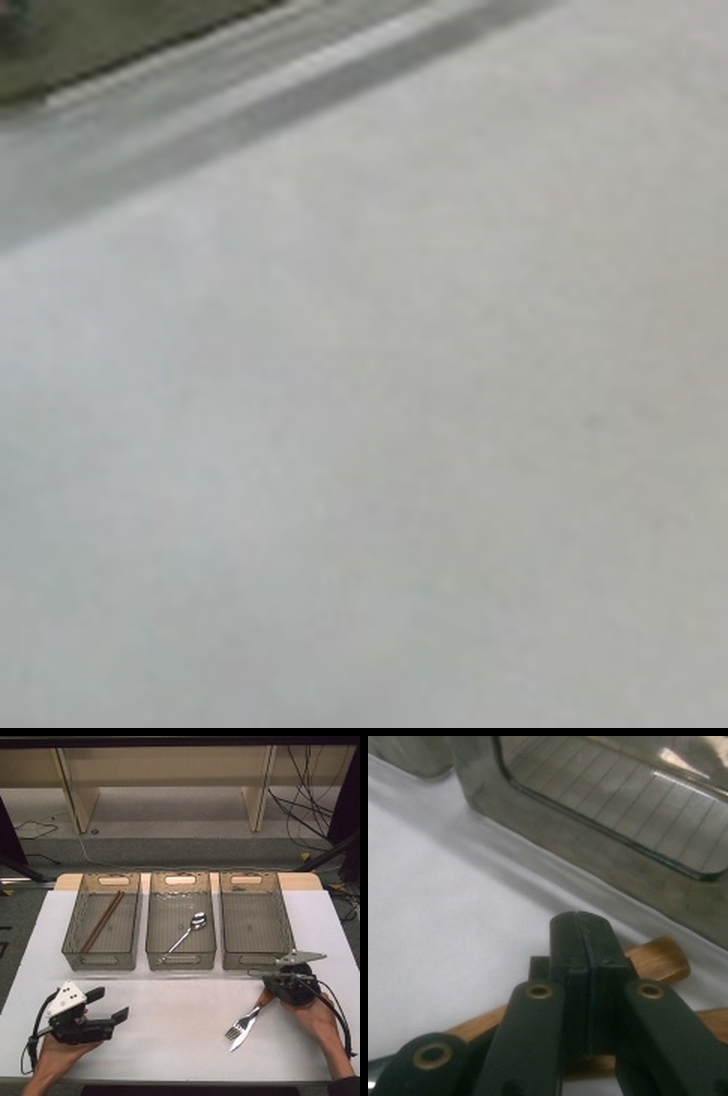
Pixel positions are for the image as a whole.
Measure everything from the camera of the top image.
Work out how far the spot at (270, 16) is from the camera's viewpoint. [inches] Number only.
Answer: 10.4
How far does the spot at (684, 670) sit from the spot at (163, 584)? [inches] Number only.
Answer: 2.5
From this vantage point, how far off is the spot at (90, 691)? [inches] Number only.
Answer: 6.4
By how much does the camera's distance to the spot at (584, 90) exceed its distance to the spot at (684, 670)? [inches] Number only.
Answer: 3.3
